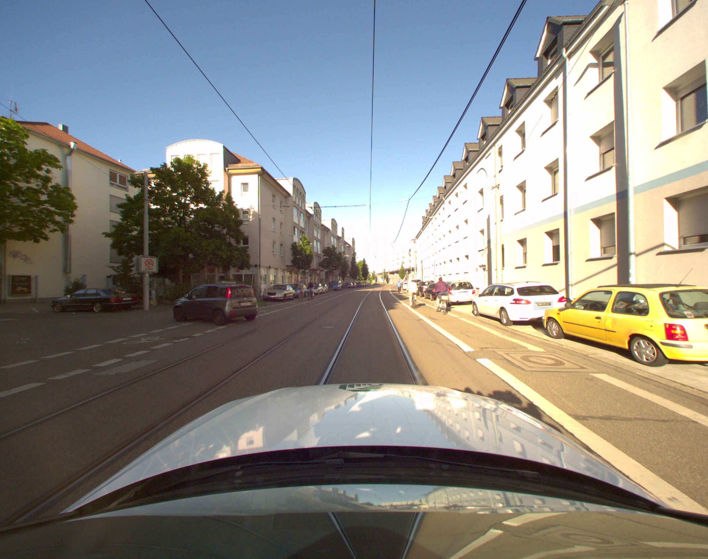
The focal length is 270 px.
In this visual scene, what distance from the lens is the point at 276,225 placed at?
107 ft

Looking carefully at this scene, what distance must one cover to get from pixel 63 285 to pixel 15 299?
3.38 metres

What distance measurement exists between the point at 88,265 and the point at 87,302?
16565 mm

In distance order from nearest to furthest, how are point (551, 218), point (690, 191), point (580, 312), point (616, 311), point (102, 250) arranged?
point (616, 311), point (580, 312), point (690, 191), point (551, 218), point (102, 250)

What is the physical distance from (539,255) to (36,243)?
37.9m

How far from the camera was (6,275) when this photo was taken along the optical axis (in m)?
22.0

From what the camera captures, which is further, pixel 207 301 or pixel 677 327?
pixel 207 301

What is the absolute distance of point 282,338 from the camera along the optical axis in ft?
24.5

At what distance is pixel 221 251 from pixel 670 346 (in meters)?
21.8

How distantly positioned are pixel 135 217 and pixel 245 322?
55.1 ft

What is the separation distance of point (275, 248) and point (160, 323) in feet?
74.3

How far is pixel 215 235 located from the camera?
20639 mm

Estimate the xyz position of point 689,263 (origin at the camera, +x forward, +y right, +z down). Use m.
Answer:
(6.94, 8.68, -0.42)

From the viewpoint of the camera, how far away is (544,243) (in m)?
12.8

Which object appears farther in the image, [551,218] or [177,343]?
[551,218]

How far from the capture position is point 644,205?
8.09 m

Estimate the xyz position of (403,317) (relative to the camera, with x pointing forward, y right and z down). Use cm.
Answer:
(1155, 208, 158)

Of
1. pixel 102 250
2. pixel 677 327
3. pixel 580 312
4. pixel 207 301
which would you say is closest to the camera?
pixel 677 327

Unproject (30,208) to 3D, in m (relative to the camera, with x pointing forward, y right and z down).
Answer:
(20.18, -23.65, -5.09)

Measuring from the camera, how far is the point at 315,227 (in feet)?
162

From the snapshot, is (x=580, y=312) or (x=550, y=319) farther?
(x=550, y=319)

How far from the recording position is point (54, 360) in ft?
18.6

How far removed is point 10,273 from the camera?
874 inches
